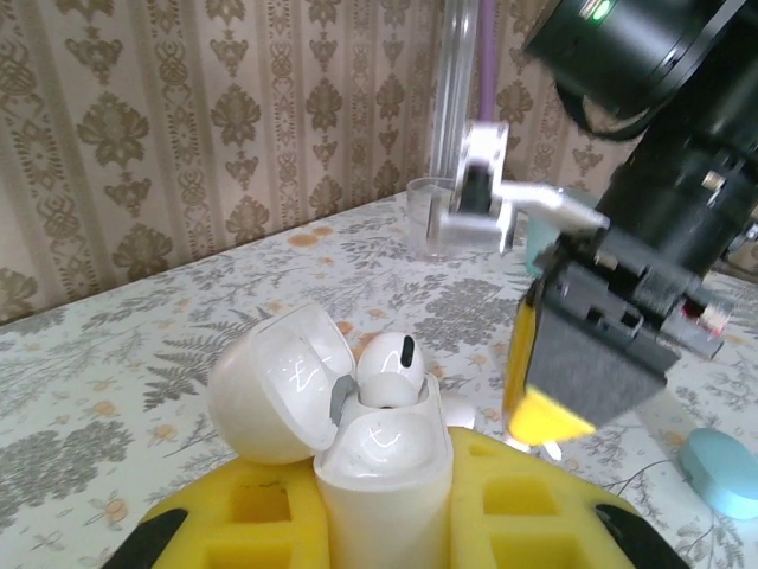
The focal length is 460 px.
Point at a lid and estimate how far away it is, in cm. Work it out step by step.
Location: (275, 382)
Opposite edges: (254, 327), (313, 454)
Apparent span = sqrt((313 - 254)^2 + (454 - 327)^2) = 140 px
True span: about 2.0 cm
Distance from the camera = focal length * true span / apparent span = 460 * 2.0 / 140 = 6.6 cm
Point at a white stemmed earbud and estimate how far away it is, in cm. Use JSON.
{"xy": [391, 364], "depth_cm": 8.3}
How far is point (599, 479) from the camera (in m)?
0.319
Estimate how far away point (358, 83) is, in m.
0.680
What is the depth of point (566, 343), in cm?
19.4
